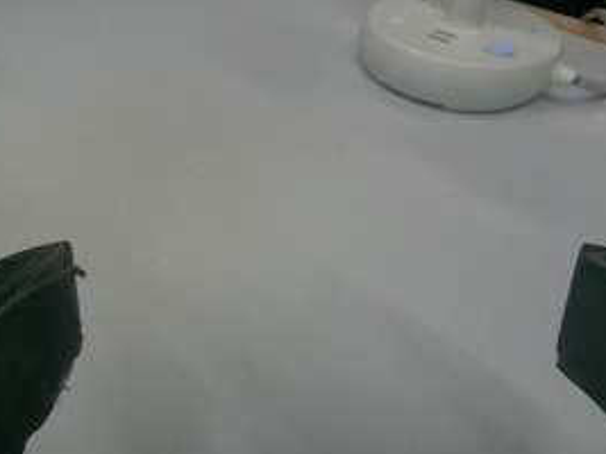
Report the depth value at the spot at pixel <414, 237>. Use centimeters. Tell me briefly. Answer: Roughly 21.1 centimetres.
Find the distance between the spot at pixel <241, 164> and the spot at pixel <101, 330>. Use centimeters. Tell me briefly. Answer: Roughly 10.6 centimetres in a straight line.
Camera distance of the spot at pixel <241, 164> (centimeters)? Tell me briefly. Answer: Approximately 23.7 centimetres.
